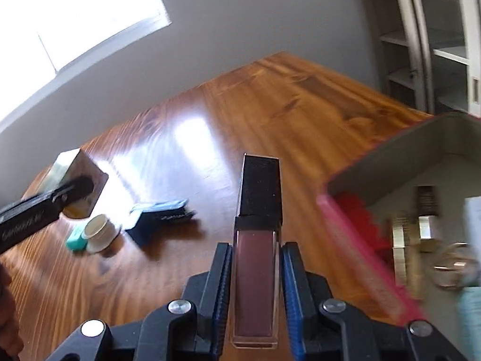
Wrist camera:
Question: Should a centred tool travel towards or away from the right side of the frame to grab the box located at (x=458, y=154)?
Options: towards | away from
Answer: towards

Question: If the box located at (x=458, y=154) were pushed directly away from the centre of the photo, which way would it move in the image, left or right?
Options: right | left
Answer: right

